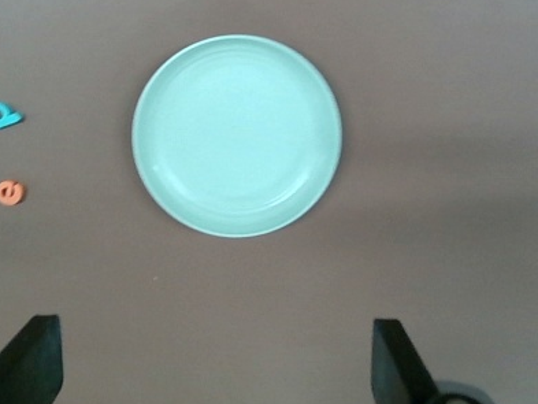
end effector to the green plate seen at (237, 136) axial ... 37 centimetres
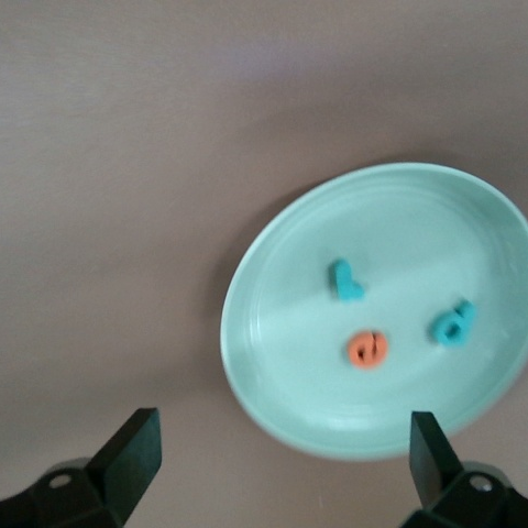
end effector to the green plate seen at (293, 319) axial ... 10 centimetres
